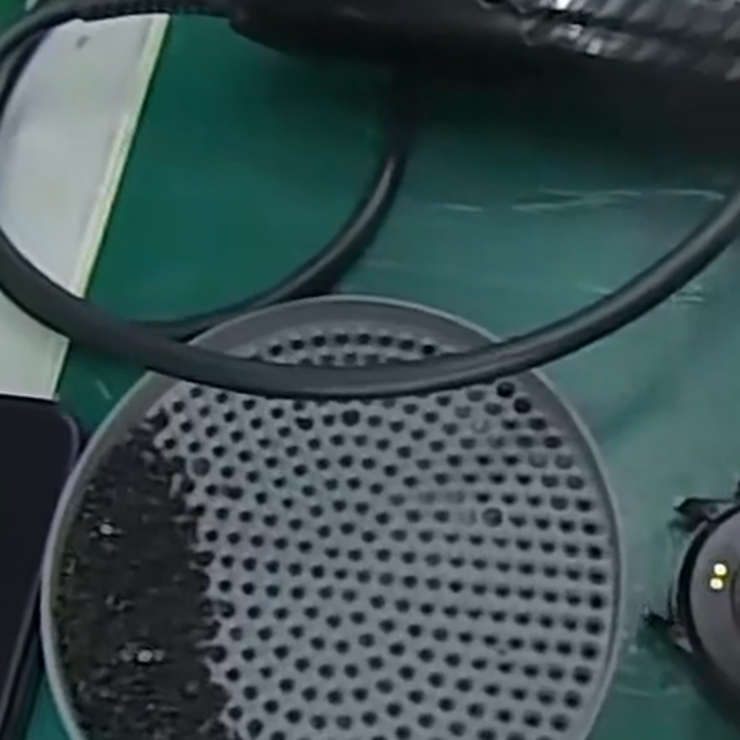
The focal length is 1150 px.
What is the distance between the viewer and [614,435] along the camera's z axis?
276mm

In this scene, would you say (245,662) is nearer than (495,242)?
Yes

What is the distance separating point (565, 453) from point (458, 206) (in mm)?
70

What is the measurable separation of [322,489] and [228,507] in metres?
0.020

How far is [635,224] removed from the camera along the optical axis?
0.897 feet

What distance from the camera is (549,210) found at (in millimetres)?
276

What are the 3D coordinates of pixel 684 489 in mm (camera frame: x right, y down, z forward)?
(73, 27, 265)

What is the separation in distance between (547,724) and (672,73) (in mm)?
142

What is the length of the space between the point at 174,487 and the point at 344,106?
0.108m

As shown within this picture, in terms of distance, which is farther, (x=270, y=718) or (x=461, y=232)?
(x=461, y=232)

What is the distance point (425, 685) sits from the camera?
0.232 m

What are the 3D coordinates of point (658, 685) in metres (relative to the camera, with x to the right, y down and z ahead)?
(0.058, 0.063, 0.234)

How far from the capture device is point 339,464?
0.250 m

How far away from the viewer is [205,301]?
0.274m

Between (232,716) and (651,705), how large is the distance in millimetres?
83

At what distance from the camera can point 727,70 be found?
0.251 m

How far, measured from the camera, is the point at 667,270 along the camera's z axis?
0.218 metres

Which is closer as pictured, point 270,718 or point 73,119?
point 270,718

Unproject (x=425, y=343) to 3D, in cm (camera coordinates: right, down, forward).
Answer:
(1.3, -0.6, 25.8)

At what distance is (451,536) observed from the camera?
24.2cm

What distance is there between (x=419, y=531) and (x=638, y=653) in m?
0.051
